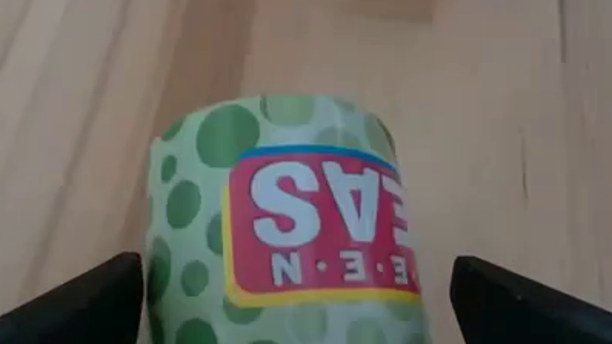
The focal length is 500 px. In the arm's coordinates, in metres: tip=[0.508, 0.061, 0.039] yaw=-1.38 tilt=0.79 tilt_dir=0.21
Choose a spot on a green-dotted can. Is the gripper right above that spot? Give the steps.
Green-dotted can: at (291, 254)
Spot straight below the gripper: (309, 283)
Gap right in the image ≈ -0.004 m
Gap up in the image ≈ -0.001 m
Image right, in the arm's axes = (cos(yaw), sin(yaw)) = (cos(-1.38), sin(-1.38)) = (0.190, -0.982)
Image up, in the arm's axes = (-sin(yaw), cos(yaw)) = (0.982, 0.190)
Move = gap right × image right + gap up × image up = -0.004 × (0.190, -0.982) + (-0.001) × (0.982, 0.190) = (-0.002, 0.004) m
Goal = tip + move = (0.508, 0.061) + (-0.002, 0.004) = (0.506, 0.065) m
Distance to move = √((-0.002)² + 0.004²) = 0.004 m
Lined up (within 0.02 m)? 0.004 < 0.02, so yes
